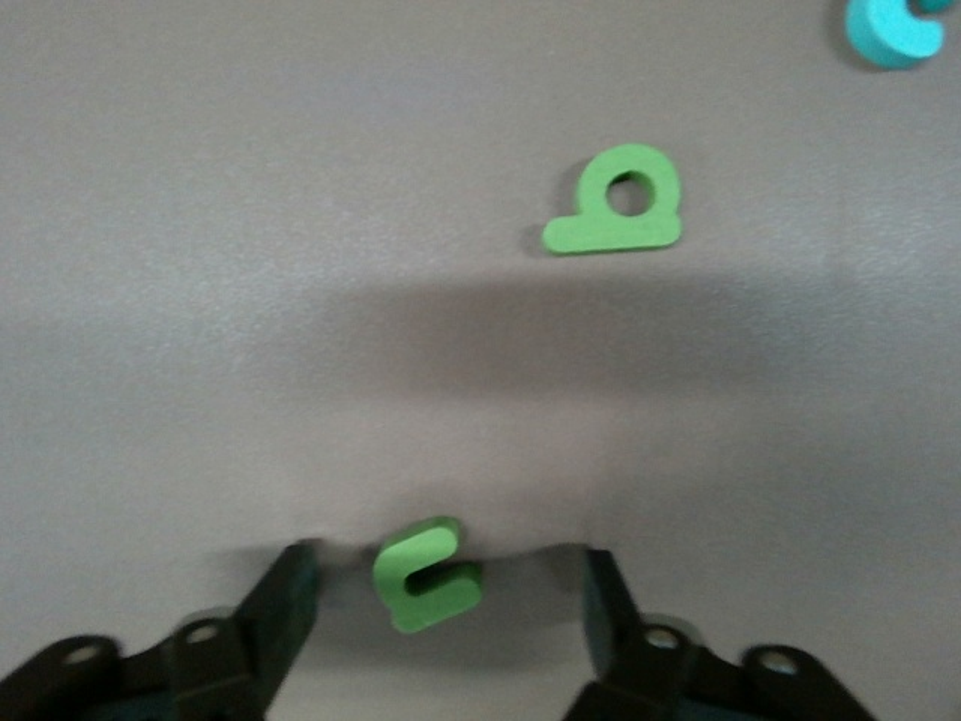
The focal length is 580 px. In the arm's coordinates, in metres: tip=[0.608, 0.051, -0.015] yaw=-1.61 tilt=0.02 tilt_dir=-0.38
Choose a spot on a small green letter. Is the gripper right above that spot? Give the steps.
Small green letter: at (427, 576)
Spot straight below the gripper: (448, 587)
Error right in the picture: about -0.005 m
Error up in the picture: about 0.009 m
Picture right, in the arm's axes = (cos(yaw), sin(yaw)) = (cos(-1.61), sin(-1.61)) = (-0.039, -0.999)
Picture up, in the arm's axes = (-sin(yaw), cos(yaw)) = (0.999, -0.039)
Move = error right * picture right + error up * picture up = -0.005 * (-0.039, -0.999) + 0.009 * (0.999, -0.039) = (0.009, 0.005) m
Goal = tip + move = (0.608, 0.051) + (0.009, 0.005) = (0.617, 0.056) m
Distance to move = sqrt(0.009^2 + 0.005^2) = 0.010 m
Lined up (within 0.02 m)? 0.010 < 0.02, so yes
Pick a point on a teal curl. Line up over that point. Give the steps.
Teal curl: at (894, 26)
Spot straight below the gripper: (448, 587)
Error right in the picture: about 0.107 m
Error up in the picture: about 0.140 m
Picture right, in the arm's axes = (cos(yaw), sin(yaw)) = (cos(-1.61), sin(-1.61)) = (-0.039, -0.999)
Picture up, in the arm's axes = (-sin(yaw), cos(yaw)) = (0.999, -0.039)
Move = error right * picture right + error up * picture up = 0.107 * (-0.039, -0.999) + 0.140 * (0.999, -0.039) = (0.136, -0.112) m
Goal = tip + move = (0.608, 0.051) + (0.136, -0.112) = (0.744, -0.061) m
Distance to move = sqrt(0.136^2 + (-0.112)^2) = 0.176 m
Lined up before moving (within 0.02 m)? 0.176 >= 0.02, so no
